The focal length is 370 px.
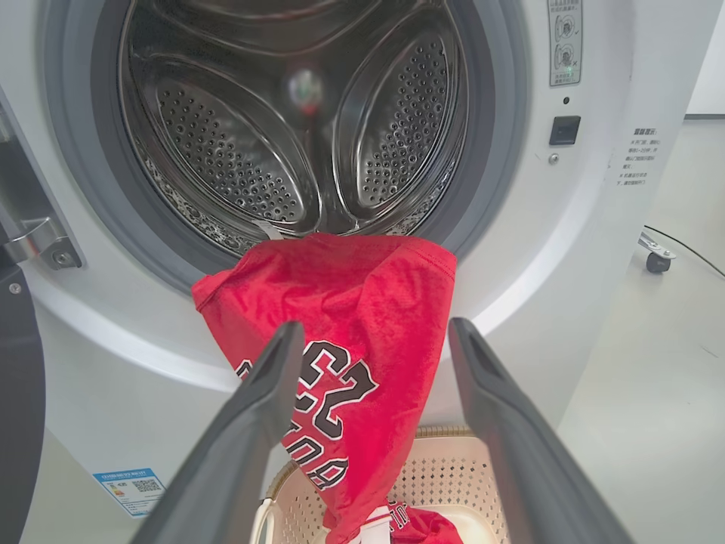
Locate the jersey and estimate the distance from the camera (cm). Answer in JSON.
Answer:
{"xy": [348, 332], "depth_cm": 31.7}

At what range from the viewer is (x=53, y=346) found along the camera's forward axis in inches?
12.69

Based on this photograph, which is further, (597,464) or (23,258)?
(597,464)

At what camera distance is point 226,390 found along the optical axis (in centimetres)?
36.9

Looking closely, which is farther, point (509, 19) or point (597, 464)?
point (597, 464)

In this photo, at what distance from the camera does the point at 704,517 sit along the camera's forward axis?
50.9 cm

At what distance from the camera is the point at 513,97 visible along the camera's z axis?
0.265 m

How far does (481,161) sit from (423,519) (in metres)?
0.423

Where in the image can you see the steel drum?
(294, 129)

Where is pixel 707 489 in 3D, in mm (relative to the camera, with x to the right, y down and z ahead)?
(569, 357, 550)

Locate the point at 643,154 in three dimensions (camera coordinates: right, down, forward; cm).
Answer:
(22.0, -9.2, 28.2)

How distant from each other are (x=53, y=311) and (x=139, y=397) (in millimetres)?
121

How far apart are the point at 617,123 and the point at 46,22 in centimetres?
37.9

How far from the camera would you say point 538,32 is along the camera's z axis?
247mm

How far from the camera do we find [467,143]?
303 mm

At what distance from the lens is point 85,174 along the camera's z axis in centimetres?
26.5

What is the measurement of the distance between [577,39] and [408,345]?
0.254 meters

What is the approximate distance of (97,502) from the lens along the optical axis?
0.426 metres

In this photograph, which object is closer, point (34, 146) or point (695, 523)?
point (34, 146)
